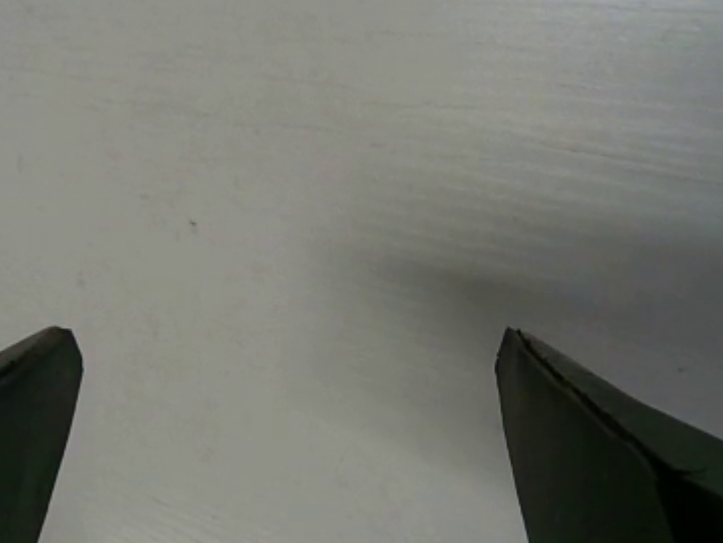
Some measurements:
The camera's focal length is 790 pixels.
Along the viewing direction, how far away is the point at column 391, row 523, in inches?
11.0 in
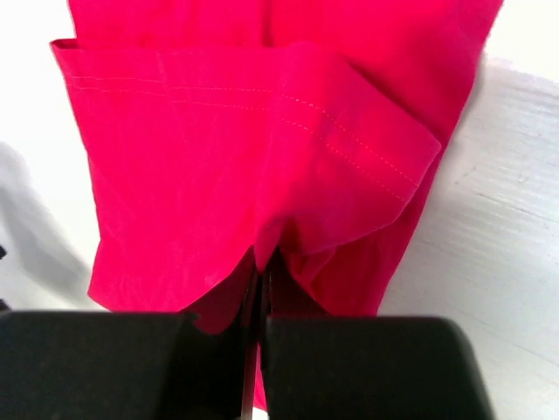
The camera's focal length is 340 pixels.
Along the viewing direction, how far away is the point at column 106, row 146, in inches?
8.0 in
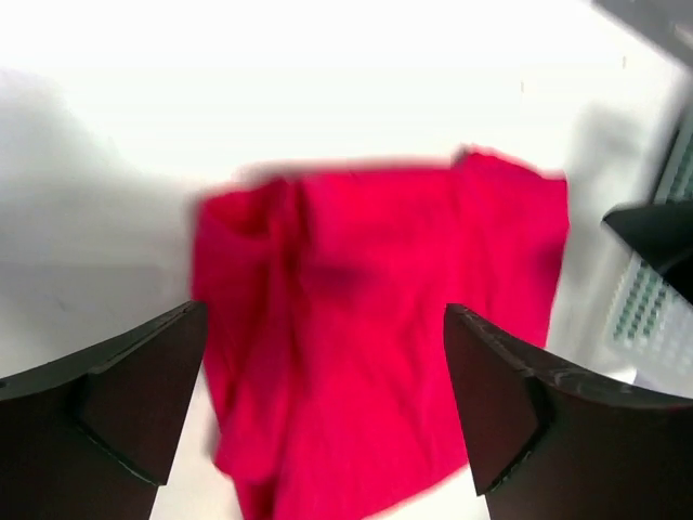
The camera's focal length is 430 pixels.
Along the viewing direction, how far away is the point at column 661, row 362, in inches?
16.5 in
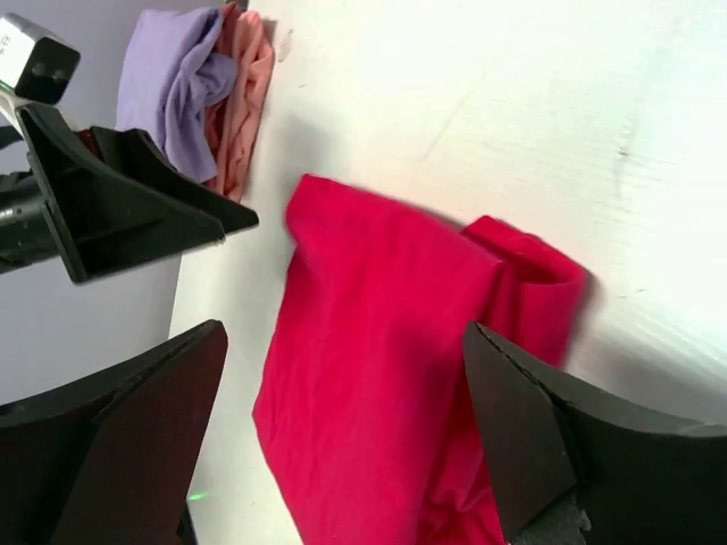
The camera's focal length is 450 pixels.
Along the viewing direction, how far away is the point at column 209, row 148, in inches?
18.7 in
